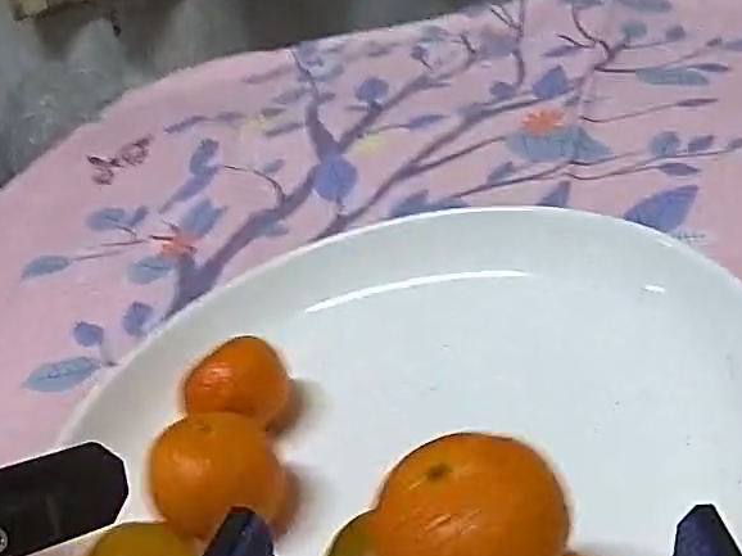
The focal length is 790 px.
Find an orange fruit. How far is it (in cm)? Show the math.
Position in the image: (467, 520)
Edge pixels: (373, 548), (568, 507)
Size in the image = sqrt((568 - 373)^2 + (548 - 507)^2) = 199 px
Physical size: about 4.5 cm
Depth = focal length * physical size / size in the image = 790 * 4.5 / 199 = 17.9 cm
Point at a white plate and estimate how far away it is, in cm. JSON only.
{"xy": [596, 340], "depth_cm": 28.6}
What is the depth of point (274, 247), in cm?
41.4
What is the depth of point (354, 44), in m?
0.67
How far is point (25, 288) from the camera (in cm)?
45.1
